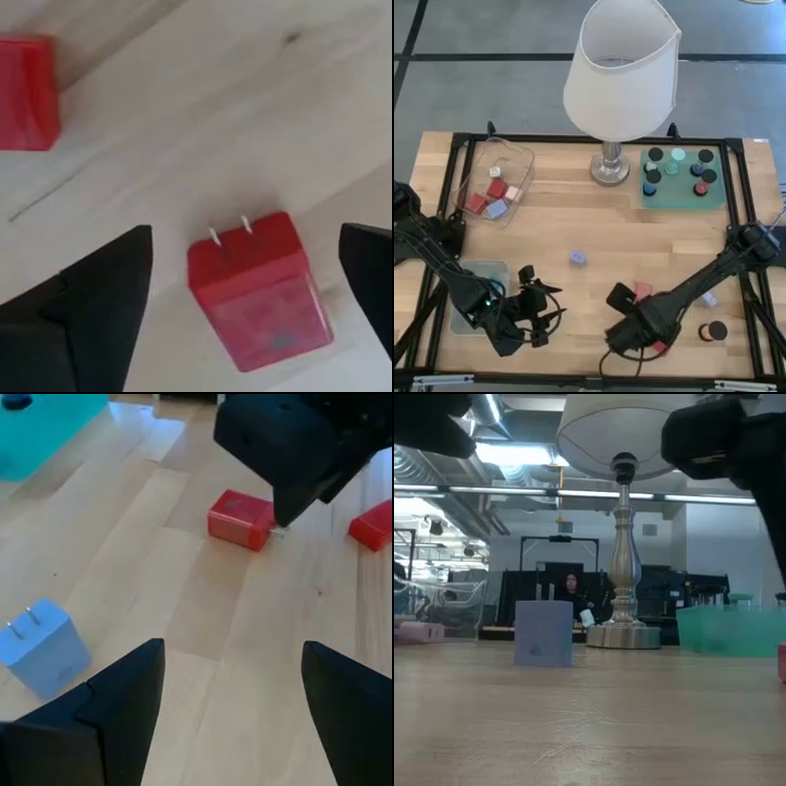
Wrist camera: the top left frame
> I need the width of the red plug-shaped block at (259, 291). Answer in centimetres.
4.3
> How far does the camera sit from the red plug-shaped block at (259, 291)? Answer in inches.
5.7
